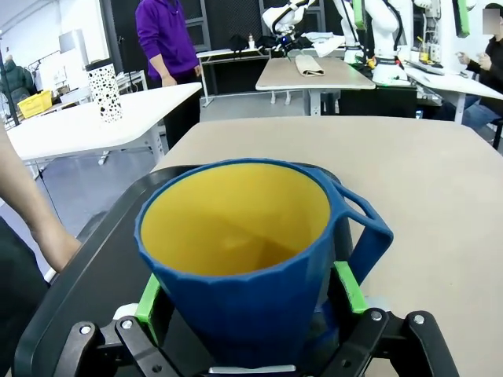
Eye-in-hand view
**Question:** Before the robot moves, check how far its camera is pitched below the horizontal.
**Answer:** About 31 degrees

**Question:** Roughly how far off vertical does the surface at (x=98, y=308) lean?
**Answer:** About 89 degrees

